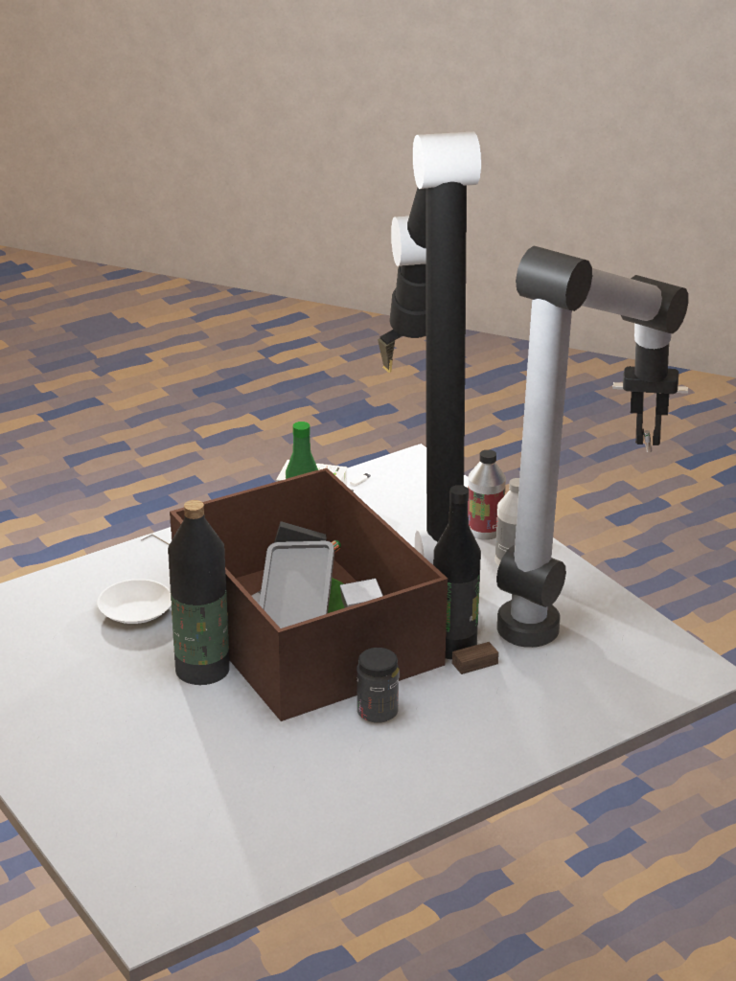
Comparing the spot at pixel 387,55 and the jar at pixel 378,685, the more distant object is the spot at pixel 387,55.
Comparing the spot at pixel 502,420 and the block at pixel 474,657, the more distant object is the spot at pixel 502,420.
Comparing the spot at pixel 580,495 and the spot at pixel 524,579, the more distant object is the spot at pixel 580,495.
The bottle at pixel 459,573 appears at a camera distance of 9 feet.
The camera's distance to the spot at pixel 304,512 comes out to 10 feet.
The spot at pixel 264,607 appears at a camera distance of 9 feet.
In this image, the depth of the spot at pixel 484,658 is roughly 9 feet.
